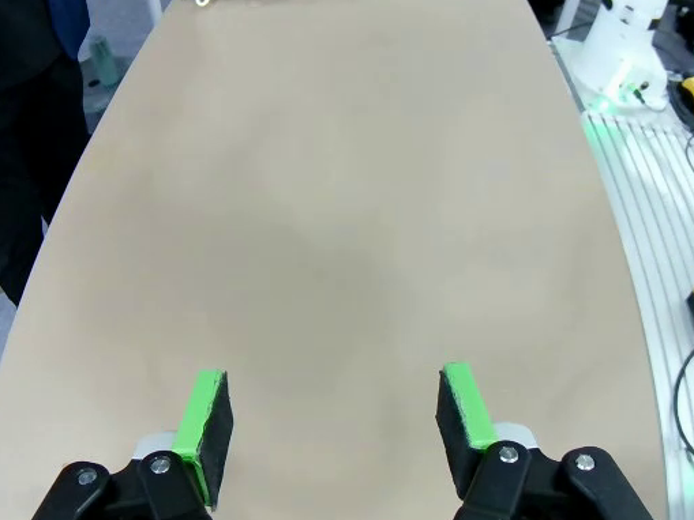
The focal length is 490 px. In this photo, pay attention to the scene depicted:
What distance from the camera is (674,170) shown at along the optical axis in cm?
74.1

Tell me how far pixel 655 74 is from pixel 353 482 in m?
0.885

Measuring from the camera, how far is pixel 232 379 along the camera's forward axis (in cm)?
38.0

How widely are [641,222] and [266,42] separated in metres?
0.614

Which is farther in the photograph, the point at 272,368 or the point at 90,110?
the point at 90,110

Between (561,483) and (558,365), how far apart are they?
335mm

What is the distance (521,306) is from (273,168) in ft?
0.918

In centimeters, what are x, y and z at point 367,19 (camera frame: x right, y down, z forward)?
(3.2, -35.2, 66.8)

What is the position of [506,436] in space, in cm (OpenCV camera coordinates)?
(3.9, 4.3, 11.1)

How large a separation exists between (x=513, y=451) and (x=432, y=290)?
1.092 ft

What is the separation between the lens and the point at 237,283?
42.7 centimetres

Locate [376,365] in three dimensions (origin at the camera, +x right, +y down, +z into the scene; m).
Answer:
(0.024, 0.085, 0.393)

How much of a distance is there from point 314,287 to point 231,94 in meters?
0.284

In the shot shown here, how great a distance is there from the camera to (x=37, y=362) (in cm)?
37.3

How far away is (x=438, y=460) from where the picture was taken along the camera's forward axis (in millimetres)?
352

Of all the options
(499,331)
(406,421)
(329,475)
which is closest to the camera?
(329,475)

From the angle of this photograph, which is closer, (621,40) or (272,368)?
(272,368)

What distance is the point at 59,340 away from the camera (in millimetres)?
386

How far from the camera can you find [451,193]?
492mm

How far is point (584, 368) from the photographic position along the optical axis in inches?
15.56

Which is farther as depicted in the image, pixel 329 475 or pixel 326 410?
pixel 326 410

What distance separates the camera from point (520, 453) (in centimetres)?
10.0

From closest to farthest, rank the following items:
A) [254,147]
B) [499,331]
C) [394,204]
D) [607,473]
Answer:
[607,473]
[499,331]
[394,204]
[254,147]
